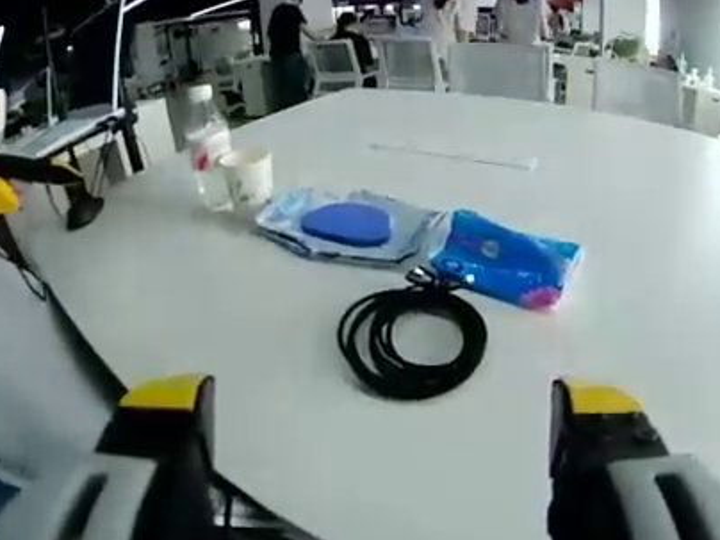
In camera coordinates, the point at (318, 421) has a depth of 23.7 cm.
Relative to the camera, the point at (88, 264) sits at a depth of 41.6 cm.
The distance between the camera and the table at (681, 250) comes out to 33.1 cm.
The estimated depth of the point at (615, 236) from the camera is 37.2 cm.
